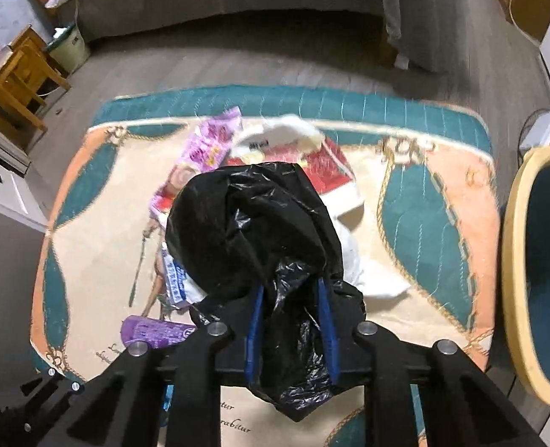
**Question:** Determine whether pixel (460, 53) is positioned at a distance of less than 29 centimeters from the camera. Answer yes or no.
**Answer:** no

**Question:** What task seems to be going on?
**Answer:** The gripper seems to be picking up wrappers and other litter, perhaps to put them in a bin.

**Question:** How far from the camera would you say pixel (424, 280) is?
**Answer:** about 15.9 centimeters

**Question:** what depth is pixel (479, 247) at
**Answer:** about 15.4 centimeters

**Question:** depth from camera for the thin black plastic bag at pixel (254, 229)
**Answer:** about 11.1 centimeters

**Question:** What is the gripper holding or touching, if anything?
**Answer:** The gripper appears to be holding a crumpled black plastic bag.

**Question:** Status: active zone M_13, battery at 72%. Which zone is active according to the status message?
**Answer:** The active zone is M_13.

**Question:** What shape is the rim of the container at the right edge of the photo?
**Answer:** The visible part of the rim is curved, as if it were round.

